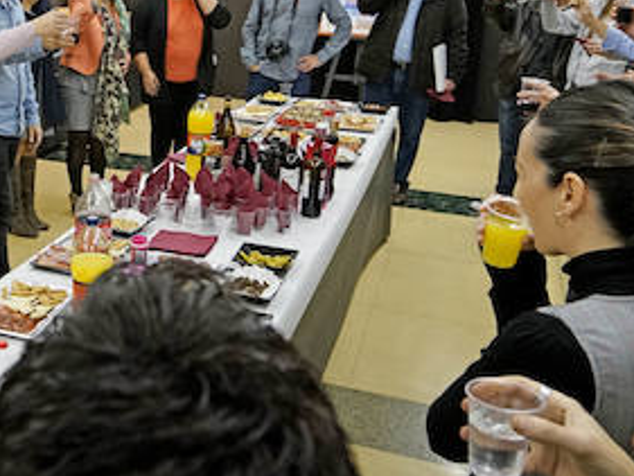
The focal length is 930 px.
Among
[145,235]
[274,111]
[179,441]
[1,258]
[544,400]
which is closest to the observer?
[179,441]

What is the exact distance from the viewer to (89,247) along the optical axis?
108 inches

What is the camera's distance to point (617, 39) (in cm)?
504

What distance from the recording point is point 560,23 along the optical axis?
18.7ft

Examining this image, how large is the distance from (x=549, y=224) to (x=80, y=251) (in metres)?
1.47

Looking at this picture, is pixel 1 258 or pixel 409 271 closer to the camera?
pixel 1 258

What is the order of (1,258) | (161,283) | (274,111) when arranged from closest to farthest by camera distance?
(161,283) < (1,258) < (274,111)

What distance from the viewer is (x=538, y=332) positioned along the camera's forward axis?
5.06 ft

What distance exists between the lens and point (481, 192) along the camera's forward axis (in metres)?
7.06

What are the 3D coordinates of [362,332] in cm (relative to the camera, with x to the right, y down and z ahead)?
(18, 43, 445)

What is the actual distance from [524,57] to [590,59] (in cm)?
45

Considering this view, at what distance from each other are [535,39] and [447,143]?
2.81 metres

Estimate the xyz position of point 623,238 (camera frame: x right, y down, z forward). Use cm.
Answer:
(47, 0, 168)

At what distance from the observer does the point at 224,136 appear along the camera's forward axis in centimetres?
439

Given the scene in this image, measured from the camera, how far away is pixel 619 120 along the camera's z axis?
170 centimetres

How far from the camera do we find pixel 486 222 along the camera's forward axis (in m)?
2.26

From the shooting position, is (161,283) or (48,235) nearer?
(161,283)

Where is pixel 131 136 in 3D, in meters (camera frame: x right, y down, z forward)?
(-1.58, -0.88, 7.90)

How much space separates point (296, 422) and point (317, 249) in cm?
250

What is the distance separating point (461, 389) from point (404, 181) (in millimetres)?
5017

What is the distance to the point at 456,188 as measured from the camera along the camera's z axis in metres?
7.14

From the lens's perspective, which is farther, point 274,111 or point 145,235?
point 274,111

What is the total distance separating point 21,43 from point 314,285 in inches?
54.8
